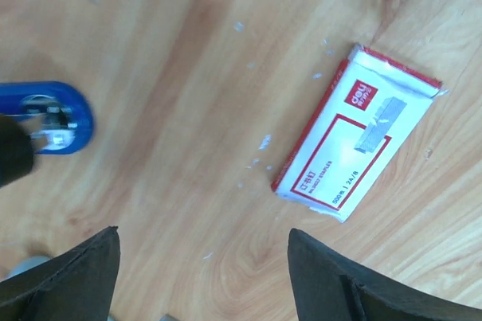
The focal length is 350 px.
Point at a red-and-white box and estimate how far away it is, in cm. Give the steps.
Position in the image: (379, 95)
Endpoints: (315, 210), (399, 62)
Size in pixels = sqrt((399 - 315)^2 + (210 - 62)^2) = 170 px
Actual size: about 7.3 cm
Distance = focal length * actual size / size in pixels = 350 * 7.3 / 170 = 15.0 cm
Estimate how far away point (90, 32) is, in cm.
15.7
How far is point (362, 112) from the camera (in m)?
0.14
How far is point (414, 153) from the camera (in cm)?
16.2
